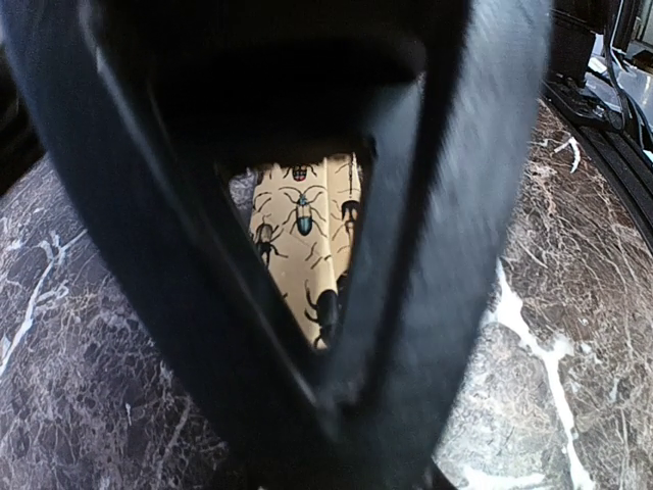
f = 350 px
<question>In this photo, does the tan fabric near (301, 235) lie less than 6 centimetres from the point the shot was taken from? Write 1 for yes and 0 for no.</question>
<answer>0</answer>
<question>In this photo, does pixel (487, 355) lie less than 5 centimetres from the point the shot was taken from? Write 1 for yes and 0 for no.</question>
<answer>0</answer>
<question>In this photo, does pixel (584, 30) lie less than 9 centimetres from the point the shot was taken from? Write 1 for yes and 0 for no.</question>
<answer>0</answer>
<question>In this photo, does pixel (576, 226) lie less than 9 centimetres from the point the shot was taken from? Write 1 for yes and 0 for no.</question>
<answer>0</answer>
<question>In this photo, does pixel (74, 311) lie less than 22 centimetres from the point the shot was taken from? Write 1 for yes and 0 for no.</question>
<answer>1</answer>
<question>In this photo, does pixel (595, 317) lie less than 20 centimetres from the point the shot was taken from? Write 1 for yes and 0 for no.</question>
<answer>1</answer>
